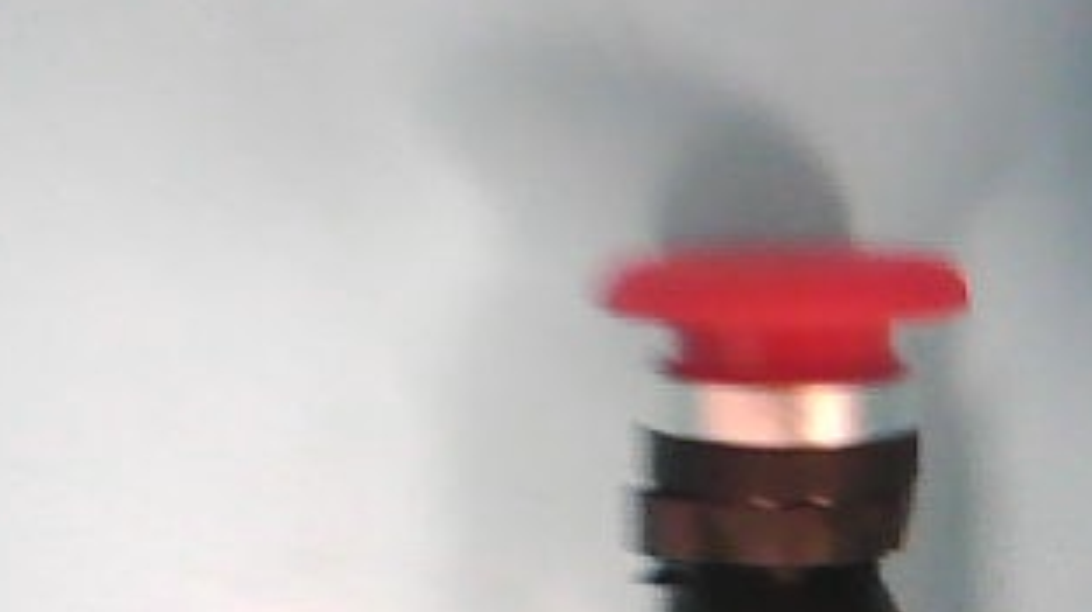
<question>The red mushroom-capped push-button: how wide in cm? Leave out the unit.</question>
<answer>1.4</answer>
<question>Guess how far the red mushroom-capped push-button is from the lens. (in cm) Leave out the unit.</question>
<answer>17.9</answer>
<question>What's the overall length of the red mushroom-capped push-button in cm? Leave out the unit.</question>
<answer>3.4</answer>
